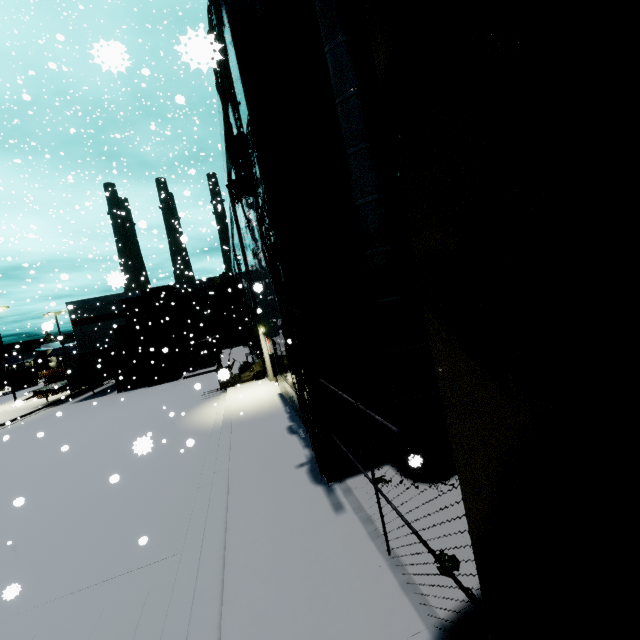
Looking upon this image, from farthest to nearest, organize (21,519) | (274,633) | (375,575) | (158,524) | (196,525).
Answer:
(21,519) > (158,524) > (196,525) > (375,575) > (274,633)

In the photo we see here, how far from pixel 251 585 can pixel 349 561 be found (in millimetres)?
1258

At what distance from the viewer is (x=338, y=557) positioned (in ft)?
13.6

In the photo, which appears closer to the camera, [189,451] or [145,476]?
[145,476]

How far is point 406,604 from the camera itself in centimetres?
335

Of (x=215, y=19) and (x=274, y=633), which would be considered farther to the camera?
(x=215, y=19)

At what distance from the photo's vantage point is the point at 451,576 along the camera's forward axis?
2.54 m

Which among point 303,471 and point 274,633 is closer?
point 274,633

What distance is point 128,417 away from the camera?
54.2 ft

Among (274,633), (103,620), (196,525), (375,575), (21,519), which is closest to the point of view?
(274,633)

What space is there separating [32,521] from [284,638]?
7.79 metres

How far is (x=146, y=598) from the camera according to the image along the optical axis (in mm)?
4500

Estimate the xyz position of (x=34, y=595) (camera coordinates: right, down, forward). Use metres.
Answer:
(-4.50, 4.34, 5.04)

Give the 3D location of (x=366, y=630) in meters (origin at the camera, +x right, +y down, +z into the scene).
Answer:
(0.46, 3.08, 3.17)

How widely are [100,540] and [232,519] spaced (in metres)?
2.92

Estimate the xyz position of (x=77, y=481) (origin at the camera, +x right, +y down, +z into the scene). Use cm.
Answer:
(-710, 473, 937)

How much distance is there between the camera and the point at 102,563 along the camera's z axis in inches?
215

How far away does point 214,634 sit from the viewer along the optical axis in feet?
11.3

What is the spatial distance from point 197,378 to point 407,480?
23.1 m

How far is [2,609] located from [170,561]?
8.27ft

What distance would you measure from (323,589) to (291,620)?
1.51 feet

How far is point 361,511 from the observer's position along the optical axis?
495 centimetres

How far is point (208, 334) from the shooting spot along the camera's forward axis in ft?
155
